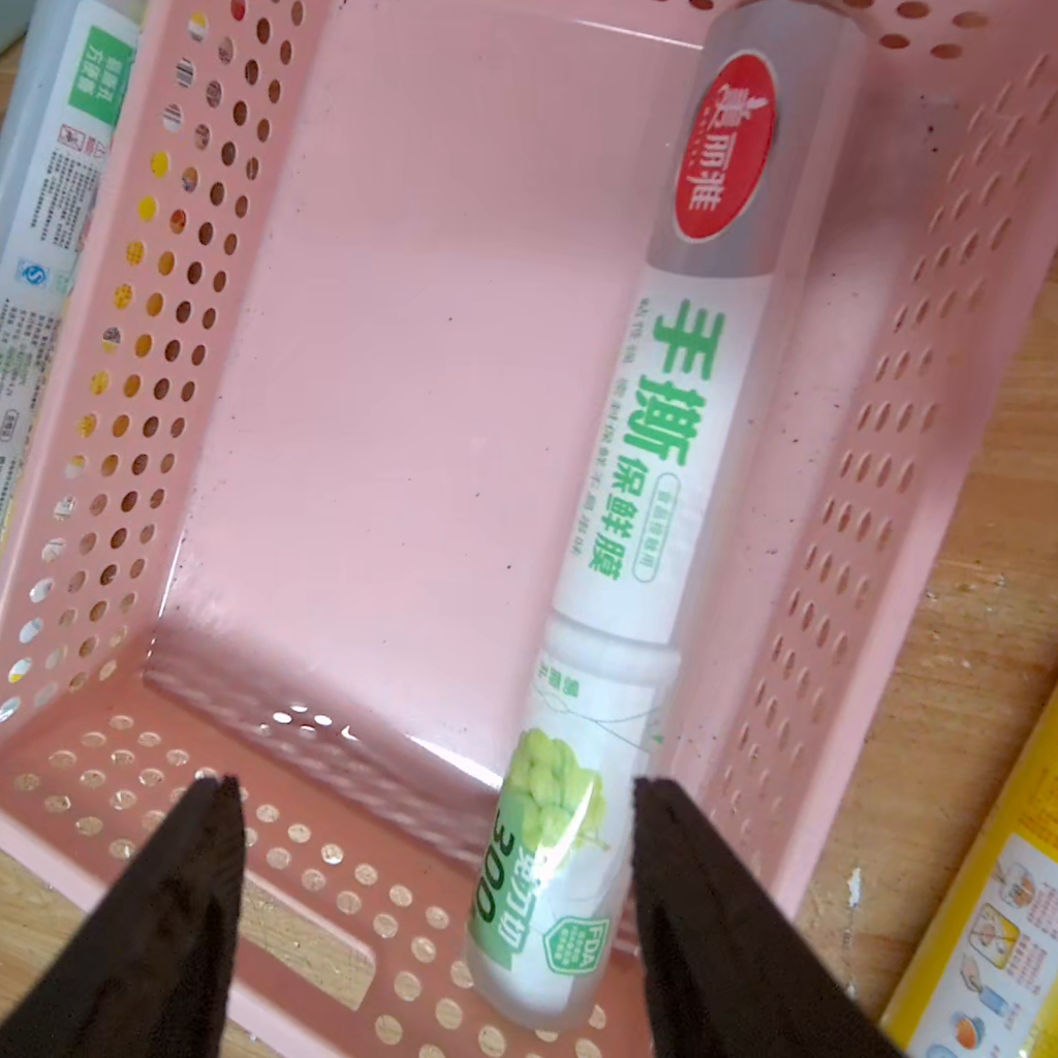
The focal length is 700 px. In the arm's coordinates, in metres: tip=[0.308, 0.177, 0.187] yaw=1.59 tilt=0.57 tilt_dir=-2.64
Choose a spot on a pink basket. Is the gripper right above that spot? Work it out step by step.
Pink basket: at (412, 69)
Where the gripper would land: (573, 615)
Offset right in the image: about -0.068 m
Offset up in the image: about 0.191 m
Image right, in the arm's axes = (cos(yaw), sin(yaw)) = (cos(1.59), sin(1.59)) = (-0.019, 1.000)
Image up, in the arm's axes = (-sin(yaw), cos(yaw)) = (-1.000, -0.019)
Move = offset right * image right + offset up * image up = -0.068 * (-0.019, 1.000) + 0.191 * (-1.000, -0.019) = (-0.190, -0.072) m
Target = tip + move = (0.308, 0.177) + (-0.190, -0.072) = (0.118, 0.105) m
Distance to move = sqrt((-0.190)^2 + (-0.072)^2) = 0.203 m
Lined up (within 0.02 m)? 0.203 >= 0.02, so no
